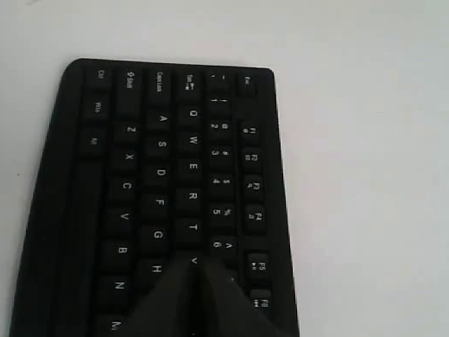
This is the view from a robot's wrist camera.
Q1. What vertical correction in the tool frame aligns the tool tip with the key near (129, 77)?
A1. 46 mm up

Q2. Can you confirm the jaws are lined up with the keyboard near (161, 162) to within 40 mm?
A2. yes

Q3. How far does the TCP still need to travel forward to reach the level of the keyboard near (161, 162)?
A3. 140 mm

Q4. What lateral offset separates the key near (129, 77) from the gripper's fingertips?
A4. 37 mm left

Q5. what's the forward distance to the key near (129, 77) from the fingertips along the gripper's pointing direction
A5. 178 mm

